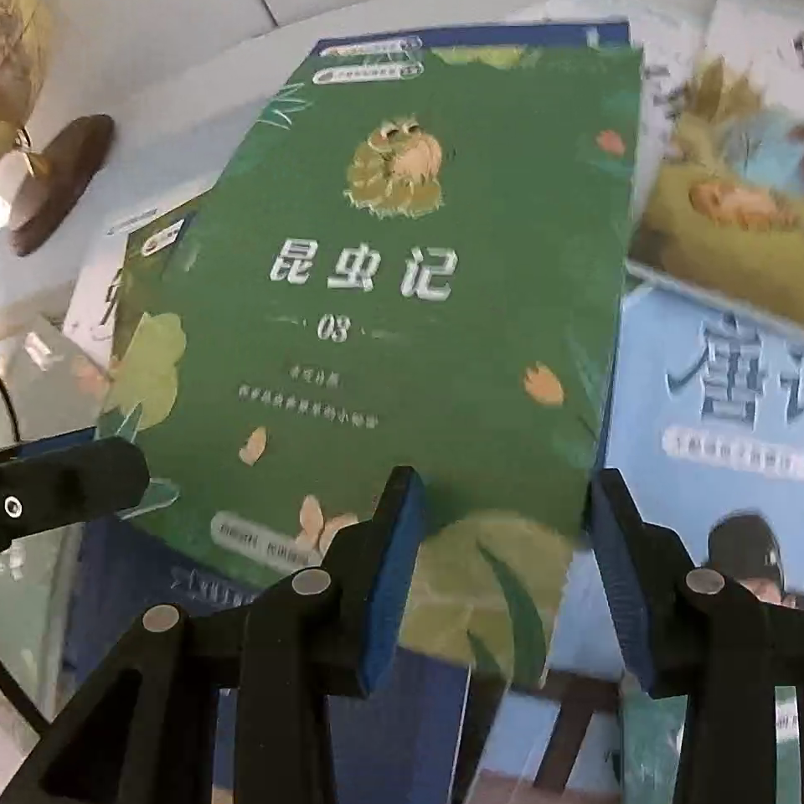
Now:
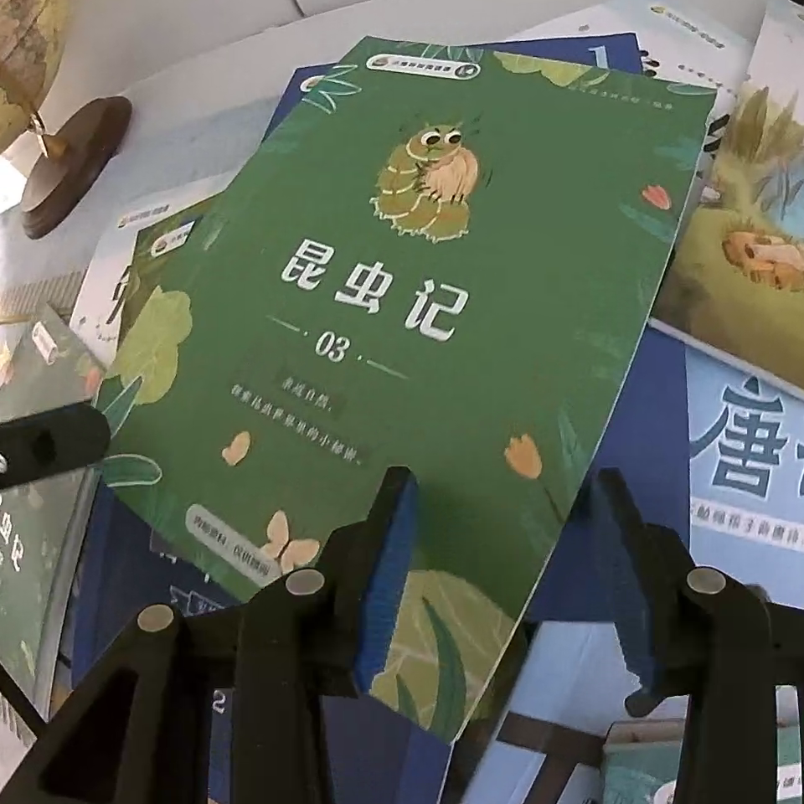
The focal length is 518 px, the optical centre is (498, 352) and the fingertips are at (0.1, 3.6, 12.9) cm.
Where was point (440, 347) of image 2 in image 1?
[439, 306]
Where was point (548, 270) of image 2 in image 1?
[524, 225]
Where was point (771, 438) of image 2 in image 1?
[753, 371]
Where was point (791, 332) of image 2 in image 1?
[761, 269]
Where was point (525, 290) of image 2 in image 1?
[504, 243]
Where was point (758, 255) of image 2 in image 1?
[724, 203]
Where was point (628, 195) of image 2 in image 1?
[584, 148]
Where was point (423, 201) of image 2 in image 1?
[395, 185]
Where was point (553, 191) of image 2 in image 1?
[523, 156]
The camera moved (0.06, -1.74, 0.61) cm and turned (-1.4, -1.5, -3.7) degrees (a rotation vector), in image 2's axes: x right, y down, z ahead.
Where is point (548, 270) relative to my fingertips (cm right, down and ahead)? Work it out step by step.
Match in image 1: (524, 225)
Lens distortion: small
Corrected for the turn = (524, 225) rotated by (1.4, 1.5, 3.7) degrees = (546, 214)
Parallax in y = 214 - 270 = -56 px
Pixels from centre = 214 - 352 = -138 px
Depth = (focal length * move down - pixels from centre * move ahead) / parallax = (518 * (-1.74) - (-138) * 0.61) / (-56) = (-901.32 - (-84.18)) / (-56) = -817.14 / (-56) = 14.6 cm
Right of the camera = (x - centre x) * depth / focal length = (548 - 498) * 14.6 / 518 = 1.4 cm
Down from the camera = (y - centre y) * depth / focal length = (270 - 352) * 14.6 / 518 = -2.3 cm
Offset = (right, down, depth) - fingertips = (1.4, -2.3, 14.6) - (0.1, 3.6, 12.9) = (1.3, -5.9, 1.7) cm
Is that point where the fingertips would close? no
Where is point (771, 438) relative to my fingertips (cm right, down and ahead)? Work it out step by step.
Match in image 1: (753, 371)
Lens distortion: too large to triangulate
Estimated depth ~ 13.0 cm
Right of the camera ~ 7.7 cm
Down from the camera ~ 2.4 cm
Offset = (right, down, depth) - fingertips = (7.7, 2.4, 13.0) - (0.1, 3.6, 12.9) = (7.6, -1.2, 0.1) cm
Is that point where the fingertips would close? no
